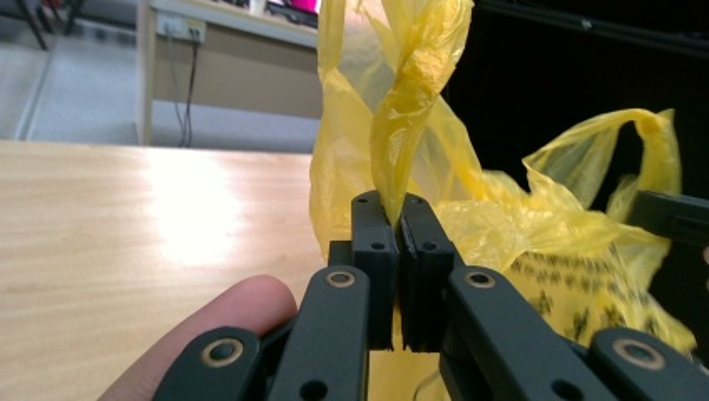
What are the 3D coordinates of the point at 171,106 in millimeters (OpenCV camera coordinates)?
(-833, -432, 1642)

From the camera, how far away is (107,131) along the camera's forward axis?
1802mm

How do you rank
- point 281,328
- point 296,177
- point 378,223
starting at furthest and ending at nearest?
1. point 296,177
2. point 378,223
3. point 281,328

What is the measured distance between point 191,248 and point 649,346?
355mm

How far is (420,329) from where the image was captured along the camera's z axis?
0.270 ft

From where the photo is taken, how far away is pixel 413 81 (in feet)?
0.314

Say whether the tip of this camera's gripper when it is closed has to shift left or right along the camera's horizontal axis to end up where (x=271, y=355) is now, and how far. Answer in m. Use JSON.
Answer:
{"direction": "left", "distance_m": 0.024}

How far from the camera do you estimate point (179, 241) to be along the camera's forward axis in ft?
1.148

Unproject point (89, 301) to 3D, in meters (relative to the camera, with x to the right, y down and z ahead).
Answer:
(-0.197, 0.075, 0.267)

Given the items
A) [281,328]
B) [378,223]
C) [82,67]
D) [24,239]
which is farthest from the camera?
[82,67]

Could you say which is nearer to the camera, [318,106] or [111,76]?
[318,106]

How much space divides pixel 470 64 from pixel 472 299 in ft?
5.277

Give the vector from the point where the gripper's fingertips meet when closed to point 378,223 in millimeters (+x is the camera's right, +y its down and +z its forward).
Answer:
(-3, -2, -21)

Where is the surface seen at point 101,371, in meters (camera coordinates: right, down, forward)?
(-0.161, 0.109, 0.229)

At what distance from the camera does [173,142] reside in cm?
176.4

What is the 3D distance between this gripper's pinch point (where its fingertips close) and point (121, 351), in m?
0.232

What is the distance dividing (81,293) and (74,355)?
0.055 m

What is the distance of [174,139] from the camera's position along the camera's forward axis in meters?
1.759

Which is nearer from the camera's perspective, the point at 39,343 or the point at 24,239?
the point at 39,343

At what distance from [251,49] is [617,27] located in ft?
4.310

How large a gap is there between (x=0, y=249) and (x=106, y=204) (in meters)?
0.091

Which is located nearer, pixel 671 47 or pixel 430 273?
pixel 430 273

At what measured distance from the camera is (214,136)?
207.9cm

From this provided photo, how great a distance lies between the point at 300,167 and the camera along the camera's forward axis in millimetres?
572

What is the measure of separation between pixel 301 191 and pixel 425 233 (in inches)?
17.02

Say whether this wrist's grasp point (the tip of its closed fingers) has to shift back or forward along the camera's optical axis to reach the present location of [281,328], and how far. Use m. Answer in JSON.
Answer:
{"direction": "back", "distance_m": 0.044}

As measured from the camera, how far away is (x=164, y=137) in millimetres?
1741
